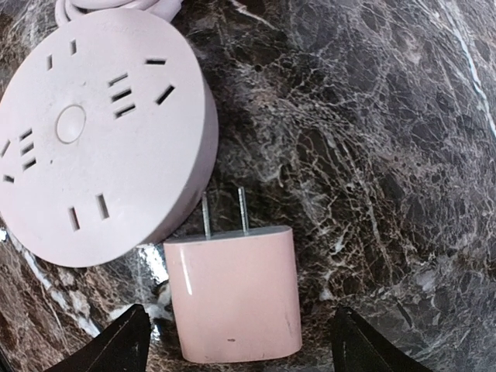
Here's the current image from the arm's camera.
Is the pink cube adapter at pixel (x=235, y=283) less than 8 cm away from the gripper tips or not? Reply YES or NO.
YES

